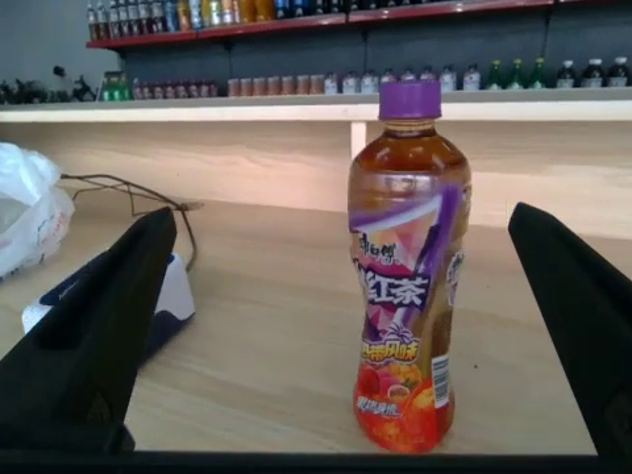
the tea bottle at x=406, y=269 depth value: 207 mm
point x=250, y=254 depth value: 546 mm
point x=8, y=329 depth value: 426 mm
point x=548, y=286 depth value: 104 mm
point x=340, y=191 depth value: 646 mm
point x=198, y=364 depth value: 359 mm
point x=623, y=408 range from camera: 78 mm
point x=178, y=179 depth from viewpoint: 779 mm
